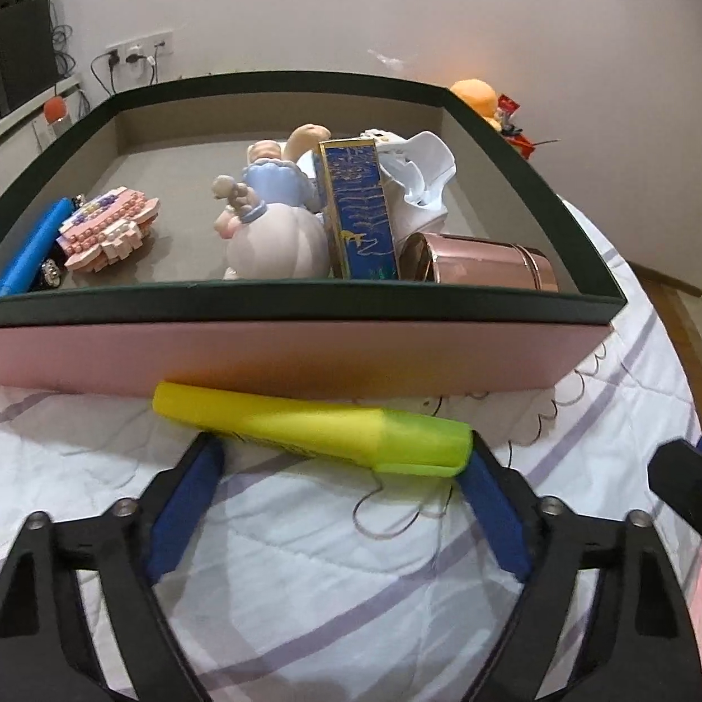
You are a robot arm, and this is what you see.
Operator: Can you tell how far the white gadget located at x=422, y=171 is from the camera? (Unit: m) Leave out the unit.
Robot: 0.142
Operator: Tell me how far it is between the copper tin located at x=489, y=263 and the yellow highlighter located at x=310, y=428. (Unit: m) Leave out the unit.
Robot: 0.078
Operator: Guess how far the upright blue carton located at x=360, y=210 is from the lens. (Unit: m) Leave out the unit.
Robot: 0.107
